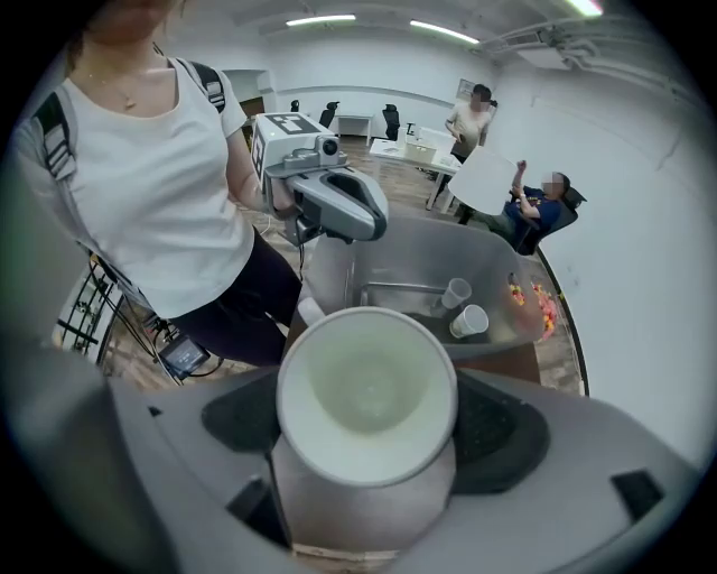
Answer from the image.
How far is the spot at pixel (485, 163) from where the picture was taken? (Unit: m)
About 0.371 meters.

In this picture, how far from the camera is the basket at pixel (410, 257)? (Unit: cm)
Somewhere near 42.1 centimeters.

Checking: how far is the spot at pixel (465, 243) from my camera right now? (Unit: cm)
I'd say 36.9 centimeters.

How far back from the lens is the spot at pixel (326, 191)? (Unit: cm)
Roughly 13.8 centimeters.

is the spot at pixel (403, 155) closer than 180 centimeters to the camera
Yes.

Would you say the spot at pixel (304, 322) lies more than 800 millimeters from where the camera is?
No.

